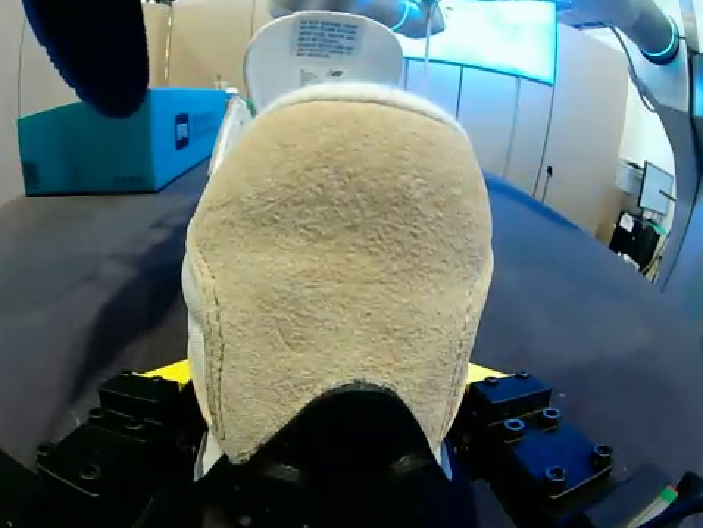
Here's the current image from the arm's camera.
From where this photo was taken, how far away is pixel (381,250)?
6.0 cm

How far apart, point to point, are pixel (477,24) and pixel (381,250)?
182.4 cm

which is nearer, pixel (547,194) or pixel (136,305)
pixel (136,305)

Find the distance between pixel (265,2) and pixel (547,194).
276.4 cm

Estimate, in the real 3D scene, the distance from pixel (574,113) to pixel (136,305).
281.8 cm

Where along the depth axis is pixel (265,2), counting from the camera?
171.1 cm

